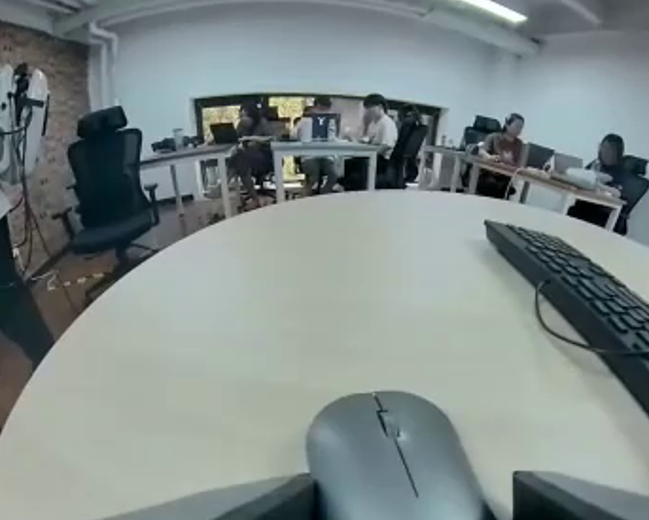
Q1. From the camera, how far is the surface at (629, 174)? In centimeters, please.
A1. That's 175.1 centimeters.

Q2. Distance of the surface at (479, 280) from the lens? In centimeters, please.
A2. Looks like 24.7 centimeters.

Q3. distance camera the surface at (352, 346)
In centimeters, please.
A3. Depth: 17.6 centimeters.

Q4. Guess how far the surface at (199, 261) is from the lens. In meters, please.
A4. Somewhere near 0.319 meters.

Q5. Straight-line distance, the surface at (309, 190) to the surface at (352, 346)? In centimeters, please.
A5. It comes to 349.4 centimeters.

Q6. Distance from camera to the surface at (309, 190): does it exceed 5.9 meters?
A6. No

